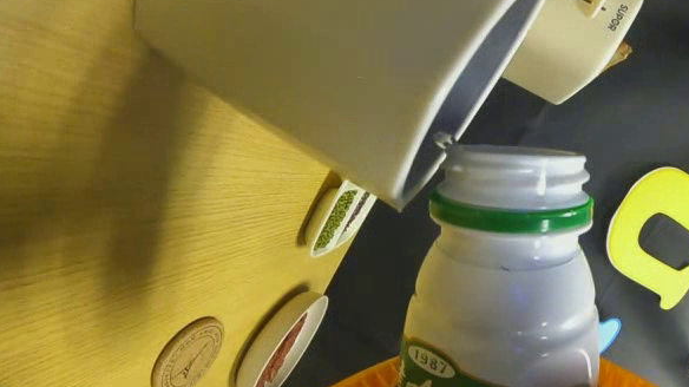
the surface at [484, 222] range from camera	8 cm
Distance (the cream-coloured appliance at pixel [578, 37], the large white cup at pixel [325, 31])	33 cm
more remote of the small white bottle at pixel [499, 342] and the cream-coloured appliance at pixel [578, 37]	the cream-coloured appliance
lens-to-large white cup at pixel [325, 31] distance	6 cm
